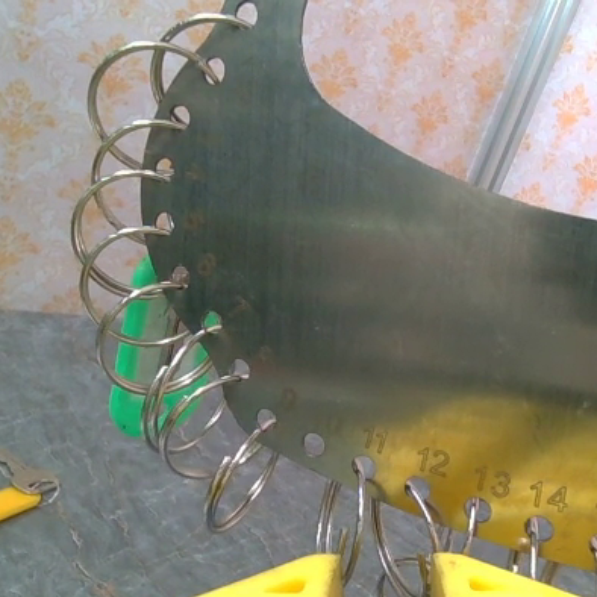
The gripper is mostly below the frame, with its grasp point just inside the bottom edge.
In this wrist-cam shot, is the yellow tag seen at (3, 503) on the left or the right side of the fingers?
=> That's left.
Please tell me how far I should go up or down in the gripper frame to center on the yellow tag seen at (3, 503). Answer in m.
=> It's 0.149 m down.
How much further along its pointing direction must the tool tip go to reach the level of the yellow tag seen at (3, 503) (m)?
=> 0.197 m from the fingertips.
